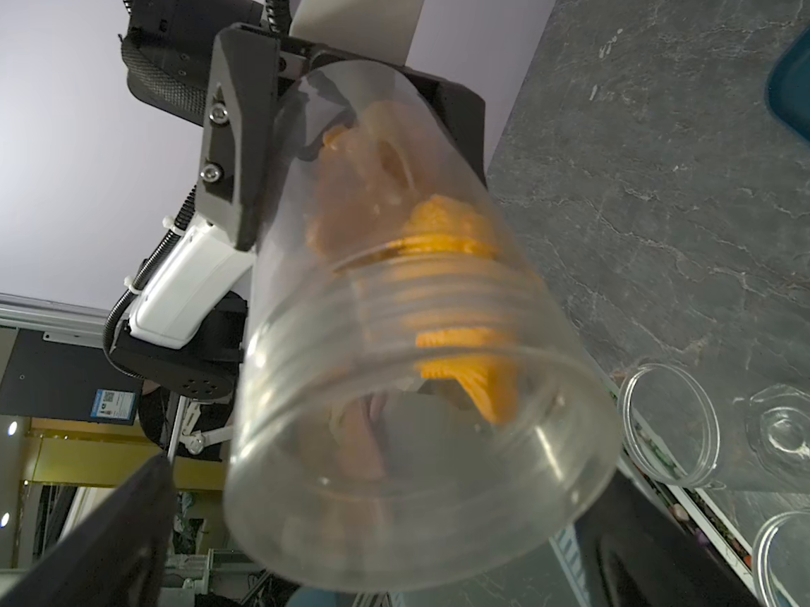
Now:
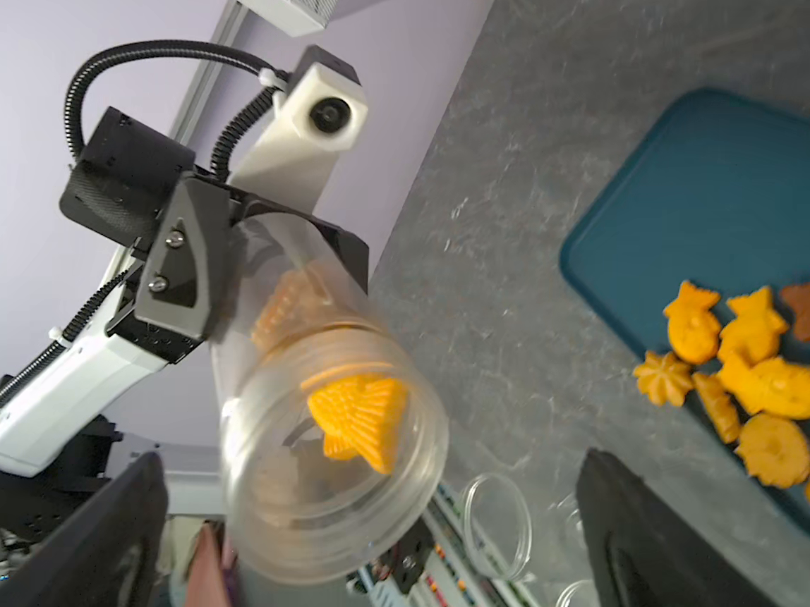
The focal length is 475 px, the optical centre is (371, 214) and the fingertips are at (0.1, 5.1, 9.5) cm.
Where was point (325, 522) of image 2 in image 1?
[422, 511]
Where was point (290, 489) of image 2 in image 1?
[371, 459]
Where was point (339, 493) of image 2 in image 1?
[434, 472]
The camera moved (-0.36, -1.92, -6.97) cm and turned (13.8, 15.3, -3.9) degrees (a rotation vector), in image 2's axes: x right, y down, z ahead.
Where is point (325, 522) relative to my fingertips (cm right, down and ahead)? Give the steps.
Match in image 1: (422, 511)
Lens distortion: small
With the camera's turn undone = (422, 511) rotated by (-13.8, -15.3, 3.9) degrees = (261, 708)
Shift in y = 708 − 522 = 186 px
Pixels from centre = 708 − 214 = 494 px
Depth = (focal length × move down − pixels from centre × move ahead) / shift = (475 × (-1.92) − 494 × (-6.97)) / 186 = (-912 − (-3443.18)) / 186 = 2531.18 / 186 = 13.6 cm
Right of the camera ≈ -1.3 cm
Down from the camera ≈ 8.3 cm
Offset = (right, down, depth) − fingertips = (-1.3, 8.3, 13.6) − (0.1, 5.1, 9.5) = (-1.4, 3.2, 4.1) cm
Is that point where the fingertips would close? no
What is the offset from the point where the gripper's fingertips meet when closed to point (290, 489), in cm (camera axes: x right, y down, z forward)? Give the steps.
Match in image 1: (371, 459)
Lens distortion: small
With the camera's turn undone = (371, 459) rotated by (-13.8, -15.3, 3.9) degrees = (203, 640)
Shift in y = 640 − 489 = 151 px
Pixels from centre = 640 − 214 = 426 px
Depth = (focal length × move down − pixels from centre × move ahead) / shift = (475 × (-1.92) − 426 × (-6.97)) / 151 = (-912 − (-2969.22)) / 151 = 2057.22 / 151 = 13.6 cm
Right of the camera ≈ -2.3 cm
Down from the camera ≈ 7.4 cm
Offset = (right, down, depth) − fingertips = (-2.3, 7.4, 13.6) − (0.1, 5.1, 9.5) = (-2.4, 2.3, 4.1) cm
Is that point where the fingertips would close? no
